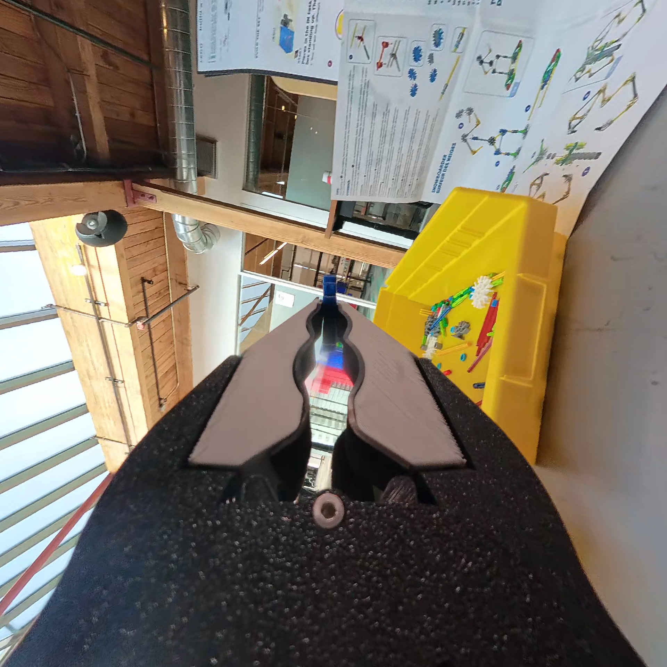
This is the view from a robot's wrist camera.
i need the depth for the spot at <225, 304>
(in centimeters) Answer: 450.8 cm.
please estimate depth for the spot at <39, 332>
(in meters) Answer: 3.466 m.
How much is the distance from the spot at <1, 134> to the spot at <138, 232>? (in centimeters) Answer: 151.3 cm.
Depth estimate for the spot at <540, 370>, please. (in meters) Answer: 0.209 m.
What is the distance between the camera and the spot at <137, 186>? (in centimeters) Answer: 248.9 cm.
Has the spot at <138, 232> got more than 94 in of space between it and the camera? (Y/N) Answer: Y.
